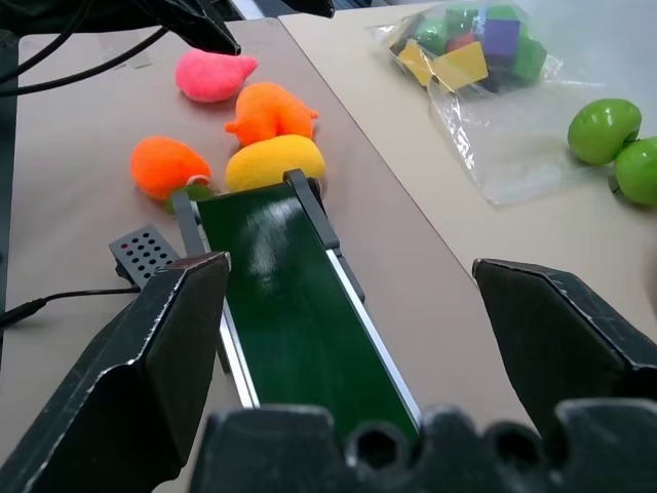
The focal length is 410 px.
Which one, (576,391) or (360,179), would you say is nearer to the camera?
(576,391)

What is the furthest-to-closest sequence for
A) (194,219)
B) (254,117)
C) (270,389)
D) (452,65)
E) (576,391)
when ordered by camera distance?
1. (452,65)
2. (254,117)
3. (194,219)
4. (270,389)
5. (576,391)

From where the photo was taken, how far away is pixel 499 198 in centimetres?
43.5

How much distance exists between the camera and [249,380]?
0.764 ft

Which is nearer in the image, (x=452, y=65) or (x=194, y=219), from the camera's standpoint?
(x=194, y=219)

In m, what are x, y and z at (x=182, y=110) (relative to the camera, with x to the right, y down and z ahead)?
(-0.168, -0.162, 0.484)

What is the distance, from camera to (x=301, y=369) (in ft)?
0.788

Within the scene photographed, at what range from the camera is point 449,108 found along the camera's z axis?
1.685ft

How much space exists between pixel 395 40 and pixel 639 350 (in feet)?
1.990

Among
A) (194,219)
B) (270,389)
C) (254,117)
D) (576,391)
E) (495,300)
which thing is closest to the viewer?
(576,391)

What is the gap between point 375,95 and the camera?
546 millimetres

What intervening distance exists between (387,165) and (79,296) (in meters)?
0.326

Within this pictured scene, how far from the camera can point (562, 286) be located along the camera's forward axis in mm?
71

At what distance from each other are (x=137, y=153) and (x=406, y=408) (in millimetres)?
326

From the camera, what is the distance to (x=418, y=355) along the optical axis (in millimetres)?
313

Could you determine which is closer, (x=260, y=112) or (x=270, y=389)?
(x=270, y=389)

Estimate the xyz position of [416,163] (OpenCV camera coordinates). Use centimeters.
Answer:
(10.7, -9.3, 46.4)

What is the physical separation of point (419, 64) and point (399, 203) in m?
0.245

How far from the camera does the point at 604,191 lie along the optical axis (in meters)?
0.455

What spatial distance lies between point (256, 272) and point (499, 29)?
48.3 centimetres

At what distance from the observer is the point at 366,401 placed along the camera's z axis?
232 millimetres

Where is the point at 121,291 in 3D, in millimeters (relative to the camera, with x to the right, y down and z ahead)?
(-149, 34, 299)

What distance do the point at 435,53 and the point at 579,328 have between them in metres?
0.567
